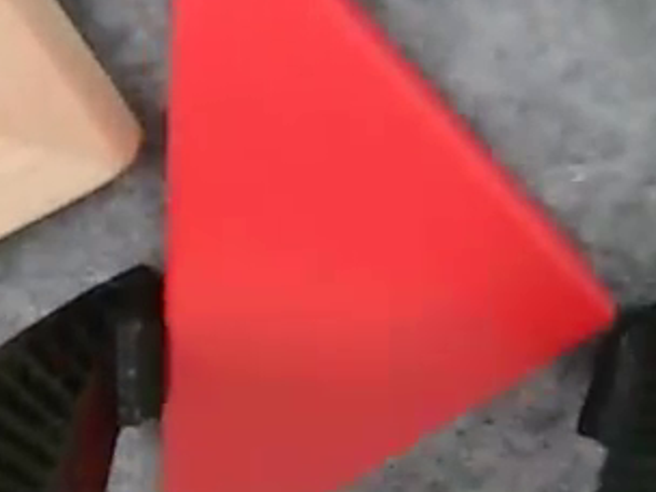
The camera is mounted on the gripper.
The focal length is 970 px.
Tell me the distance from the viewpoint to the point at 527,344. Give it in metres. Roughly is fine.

Roughly 0.11 metres.

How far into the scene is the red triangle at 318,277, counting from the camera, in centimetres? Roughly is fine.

Roughly 11 centimetres.

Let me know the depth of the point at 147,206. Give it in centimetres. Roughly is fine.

Roughly 11 centimetres.

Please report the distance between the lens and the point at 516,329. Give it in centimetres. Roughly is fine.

Roughly 11 centimetres.

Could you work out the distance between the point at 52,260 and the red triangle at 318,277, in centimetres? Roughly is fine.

Roughly 3 centimetres.

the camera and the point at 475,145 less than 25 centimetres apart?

Yep.

